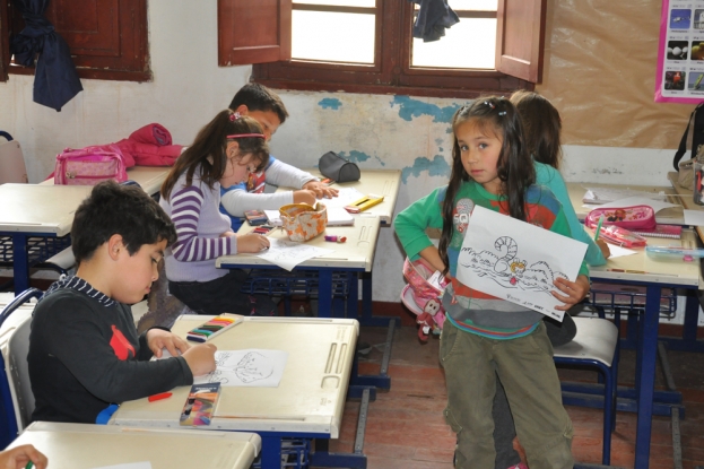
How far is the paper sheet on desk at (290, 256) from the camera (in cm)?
275.4
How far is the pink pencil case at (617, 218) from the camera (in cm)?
312.5
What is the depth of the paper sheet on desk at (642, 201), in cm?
334.4
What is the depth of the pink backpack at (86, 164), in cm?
368.0
